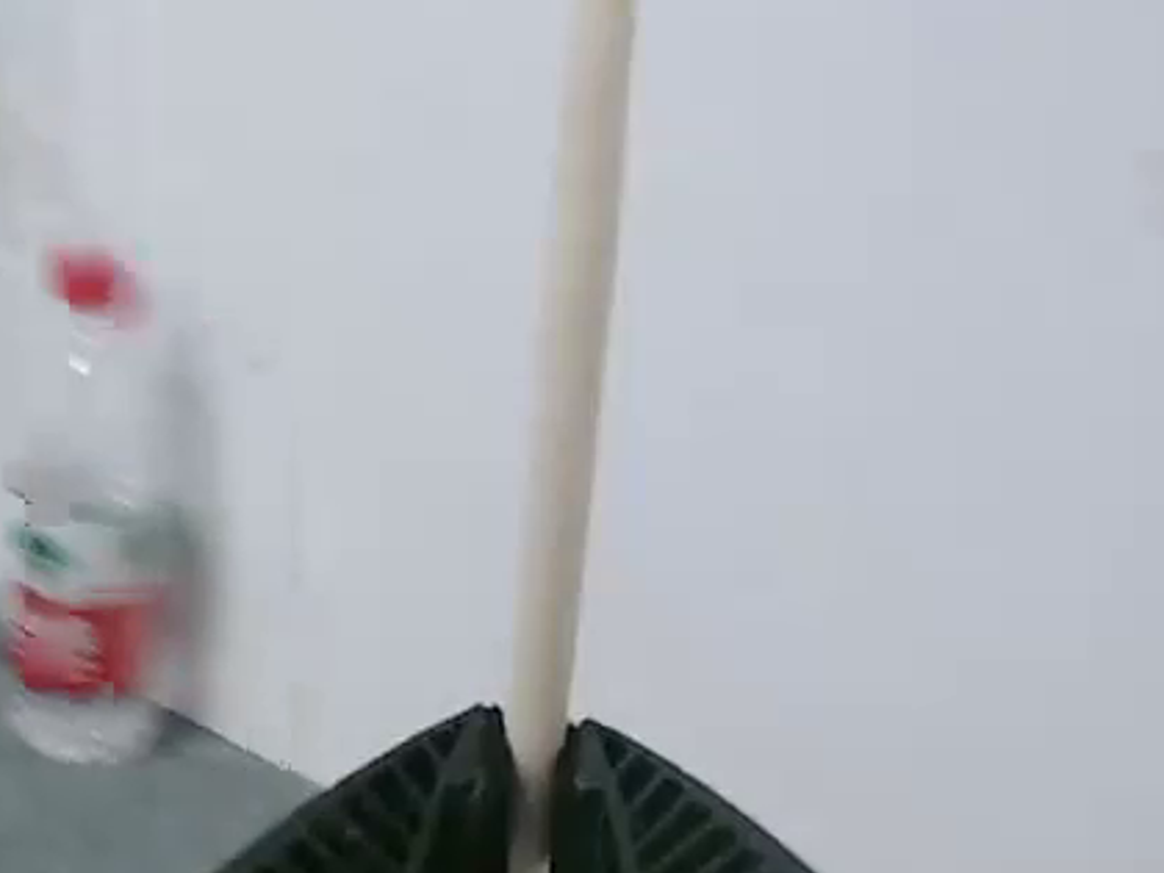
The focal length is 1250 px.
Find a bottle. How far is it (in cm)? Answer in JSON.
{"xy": [87, 594], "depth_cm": 59.7}
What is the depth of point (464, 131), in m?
0.530
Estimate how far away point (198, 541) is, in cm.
65.4
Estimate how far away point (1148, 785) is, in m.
0.478
